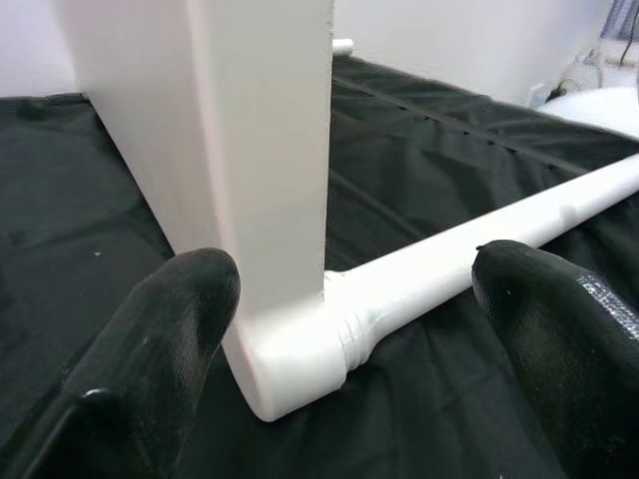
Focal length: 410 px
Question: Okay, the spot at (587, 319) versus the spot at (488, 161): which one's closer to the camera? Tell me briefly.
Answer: The spot at (587, 319), I think.

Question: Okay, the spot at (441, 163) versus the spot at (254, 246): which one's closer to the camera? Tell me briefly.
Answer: The spot at (254, 246), I think.

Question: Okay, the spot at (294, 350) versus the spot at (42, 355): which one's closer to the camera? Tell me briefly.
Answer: The spot at (294, 350), I think.

